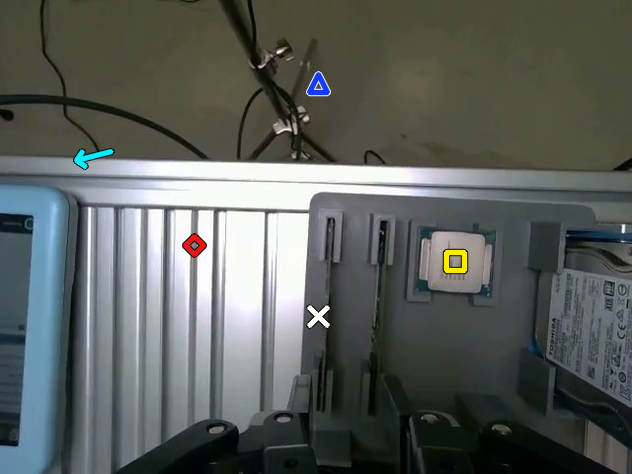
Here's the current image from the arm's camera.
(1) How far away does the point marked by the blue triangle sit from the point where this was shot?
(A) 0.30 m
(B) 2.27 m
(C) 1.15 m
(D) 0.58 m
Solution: (C) 1.15 m
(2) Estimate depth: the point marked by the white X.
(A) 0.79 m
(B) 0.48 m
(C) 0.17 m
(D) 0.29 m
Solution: (D) 0.29 m
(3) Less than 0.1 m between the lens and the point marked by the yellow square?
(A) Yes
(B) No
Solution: (B) No
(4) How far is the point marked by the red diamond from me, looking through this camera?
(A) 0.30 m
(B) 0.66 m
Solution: (A) 0.30 m
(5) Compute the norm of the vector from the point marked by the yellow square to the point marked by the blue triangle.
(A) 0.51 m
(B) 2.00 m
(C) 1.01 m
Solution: (C) 1.01 m
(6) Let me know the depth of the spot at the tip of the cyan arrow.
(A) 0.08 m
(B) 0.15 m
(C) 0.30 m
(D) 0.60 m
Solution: (C) 0.30 m
